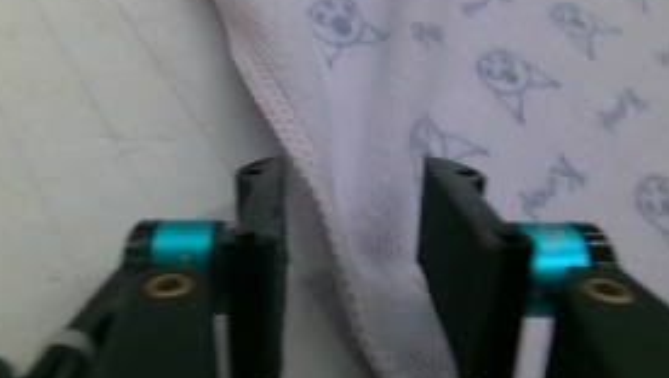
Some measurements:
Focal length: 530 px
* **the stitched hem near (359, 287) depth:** 9.7 centimeters
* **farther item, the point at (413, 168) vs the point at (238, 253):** the point at (413, 168)
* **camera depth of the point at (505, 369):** 7.7 centimeters
